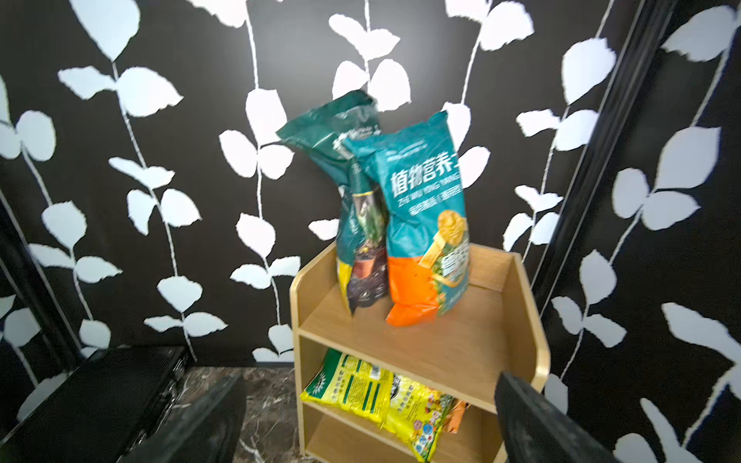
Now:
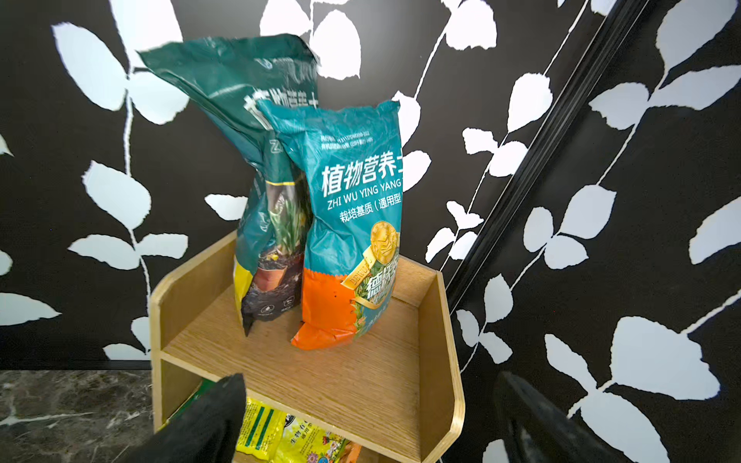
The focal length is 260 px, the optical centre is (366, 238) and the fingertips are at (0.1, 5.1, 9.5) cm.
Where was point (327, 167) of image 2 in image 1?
[394, 174]
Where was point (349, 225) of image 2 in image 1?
[418, 216]
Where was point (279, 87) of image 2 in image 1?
[353, 128]
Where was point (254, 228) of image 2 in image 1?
[348, 232]
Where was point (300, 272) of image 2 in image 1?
[386, 262]
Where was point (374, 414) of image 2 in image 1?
[465, 374]
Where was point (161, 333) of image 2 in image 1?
[298, 314]
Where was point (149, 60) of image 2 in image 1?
[280, 134]
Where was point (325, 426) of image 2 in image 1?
[423, 381]
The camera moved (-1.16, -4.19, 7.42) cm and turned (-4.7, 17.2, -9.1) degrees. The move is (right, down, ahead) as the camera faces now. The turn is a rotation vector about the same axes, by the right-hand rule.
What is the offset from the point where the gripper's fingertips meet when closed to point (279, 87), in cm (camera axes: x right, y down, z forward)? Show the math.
Match in image 1: (353, 128)
Lens distortion: small, but non-square pixels can throw off triangulation
Estimated depth ≈ 25.6 cm
Right of the camera ≈ -8.6 cm
Down from the camera ≈ -13.9 cm
Offset = (right, down, depth) - fingertips = (-8.6, -13.9, 25.6) - (0.1, 5.1, 9.5) = (-8.7, -19.0, 16.1) cm
Would the fingertips close on that exact spot? no
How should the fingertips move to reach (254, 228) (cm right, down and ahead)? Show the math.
Match in image 1: (348, 232)
Lens distortion: small
With the camera's turn undone = (348, 232) rotated by (4.7, -17.2, 9.1) degrees = (268, 200)
Disparity in y = 200 - 228 = -28 px
Pixels from centre = 200 - 238 = -38 px
Depth = (focal length × move down - pixels from centre × move ahead) / disparity = (260 × (-4.19) - (-38) × 7.42) / (-28) = (-1089.4 - (-281.96)) / (-28) = -807.44 / (-28) = 28.8 cm
Right of the camera ≈ -12.6 cm
Down from the camera ≈ -1.0 cm
Offset = (right, down, depth) - fingertips = (-12.6, -1.0, 28.8) - (0.1, 5.1, 9.5) = (-12.7, -6.1, 19.3) cm
Would the fingertips close on that exact spot? no
